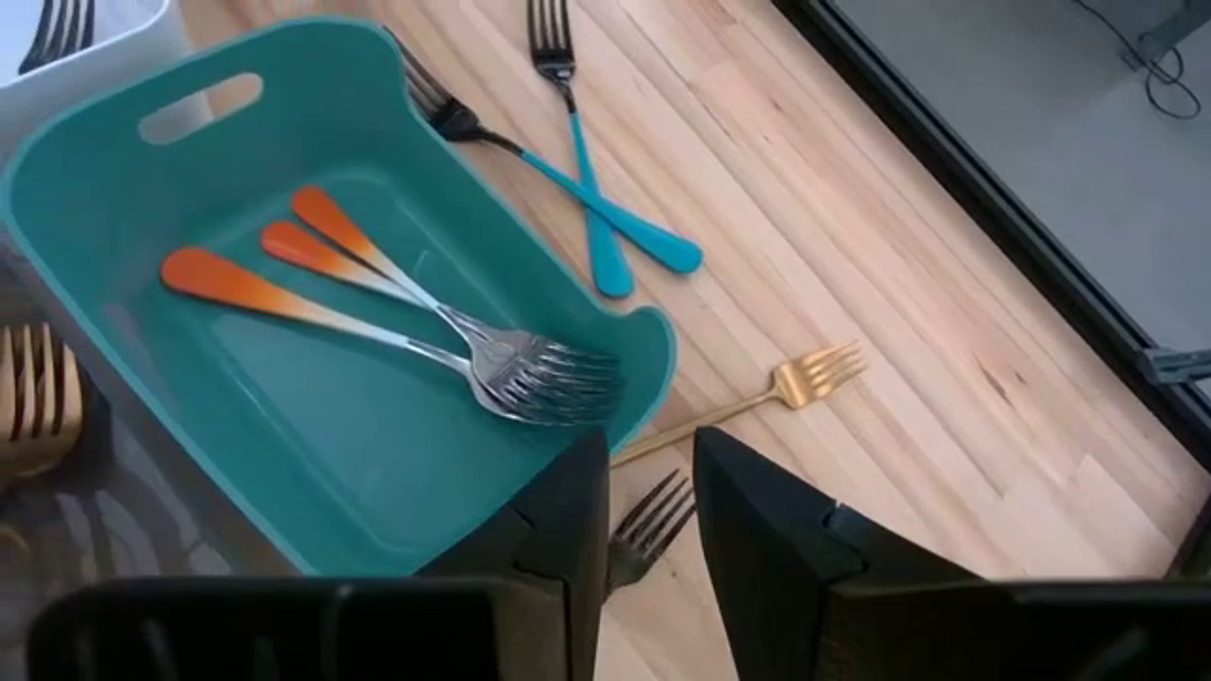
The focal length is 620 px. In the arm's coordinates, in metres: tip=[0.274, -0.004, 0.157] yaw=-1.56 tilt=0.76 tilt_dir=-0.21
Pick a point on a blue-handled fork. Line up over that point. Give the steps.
Blue-handled fork: pixel (674, 252)
Spot straight below the gripper: (543, 530)
Gap right in the image ≈ 0.066 m
Gap up in the image ≈ 0.145 m
Image right, in the arm's axes = (cos(yaw), sin(yaw)) = (cos(-1.56), sin(-1.56)) = (0.011, -1.000)
Image up, in the arm's axes = (-sin(yaw), cos(yaw)) = (1.000, 0.011)
Move = gap right × image right + gap up × image up = 0.066 × (0.011, -1.000) + 0.145 × (1.000, 0.011) = (0.146, -0.064) m
Goal = tip + move = (0.274, -0.004) + (0.146, -0.064) = (0.420, -0.068) m
Distance to move = √(0.146² + (-0.064)²) = 0.159 m
Lined up before moving (within 0.02 m)? 0.159 ≥ 0.02, so no
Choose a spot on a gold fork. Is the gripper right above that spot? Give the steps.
Gold fork: pixel (814, 375)
Spot straight below the gripper: (543, 530)
Gap right in the image ≈ 0.143 m
Gap up in the image ≈ 0.083 m
Image right, in the arm's axes = (cos(yaw), sin(yaw)) = (cos(-1.56), sin(-1.56)) = (0.011, -1.000)
Image up, in the arm's axes = (-sin(yaw), cos(yaw)) = (1.000, 0.011)
Move = gap right × image right + gap up × image up = 0.143 × (0.011, -1.000) + 0.083 × (1.000, 0.011) = (0.085, -0.142) m
Goal = tip + move = (0.274, -0.004) + (0.085, -0.142) = (0.359, -0.146) m
Distance to move = √(0.085² + (-0.142)²) = 0.165 m
Lined up (within 0.02 m)? 0.165 ≥ 0.02, so no
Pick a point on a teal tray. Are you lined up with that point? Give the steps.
Teal tray: pixel (337, 434)
Spot straight below the gripper: (543, 530)
Gap right in the image ≈ -0.089 m
Gap up in the image ≈ 0.037 m
Image right, in the arm's axes = (cos(yaw), sin(yaw)) = (cos(-1.56), sin(-1.56)) = (0.011, -1.000)
Image up, in the arm's axes = (-sin(yaw), cos(yaw)) = (1.000, 0.011)
Move = gap right × image right + gap up × image up = -0.089 × (0.011, -1.000) + 0.037 × (1.000, 0.011) = (0.036, 0.089) m
Goal = tip + move = (0.274, -0.004) + (0.036, 0.089) = (0.310, 0.085) m
Distance to move = √(0.036² + 0.089²) = 0.096 m
Lined up (within 0.02 m)? 0.096 ≥ 0.02, so no
